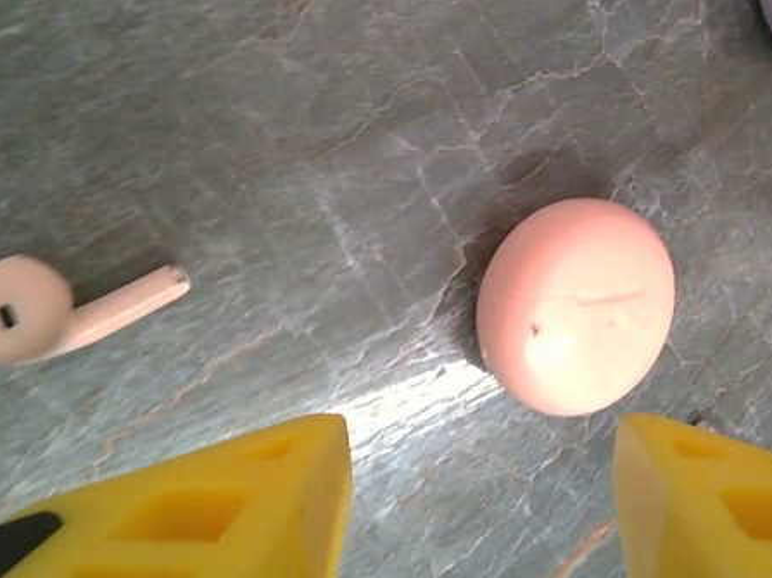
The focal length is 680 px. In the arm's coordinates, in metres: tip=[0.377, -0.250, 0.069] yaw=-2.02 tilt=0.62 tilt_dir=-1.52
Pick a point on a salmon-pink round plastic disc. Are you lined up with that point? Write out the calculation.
Salmon-pink round plastic disc: pixel (577, 290)
Where the gripper would land if lowered vertically: (342, 327)
Offset right in the image ≈ 0.043 m
Offset up in the image ≈ 0.007 m
Image right, in the arm's axes = (cos(yaw), sin(yaw)) = (cos(-2.02), sin(-2.02)) = (-0.434, -0.901)
Image up, in the arm's axes = (-sin(yaw), cos(yaw)) = (0.901, -0.434)
Move = offset right × image right + offset up × image up = 0.043 × (-0.434, -0.901) + 0.007 × (0.901, -0.434) = (-0.012, -0.042) m
Target = tip + move = (0.377, -0.250) + (-0.012, -0.042) = (0.365, -0.292) m
Distance to move = √((-0.012)² + (-0.042)²) = 0.044 m
Lined up (within 0.02 m)? 0.044 ≥ 0.02, so no
